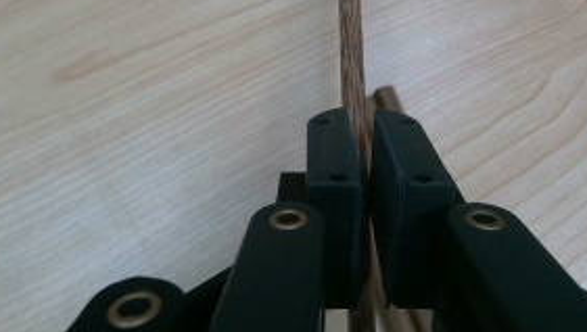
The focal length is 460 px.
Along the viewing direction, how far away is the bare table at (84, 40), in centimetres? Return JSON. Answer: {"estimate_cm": 16.8}
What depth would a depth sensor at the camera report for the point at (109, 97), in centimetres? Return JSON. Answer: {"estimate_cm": 16.0}
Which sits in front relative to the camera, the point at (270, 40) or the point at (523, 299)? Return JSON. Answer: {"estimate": "point at (523, 299)"}
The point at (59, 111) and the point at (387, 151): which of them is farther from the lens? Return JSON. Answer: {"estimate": "point at (59, 111)"}
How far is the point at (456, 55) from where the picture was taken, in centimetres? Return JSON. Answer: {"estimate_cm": 16.2}
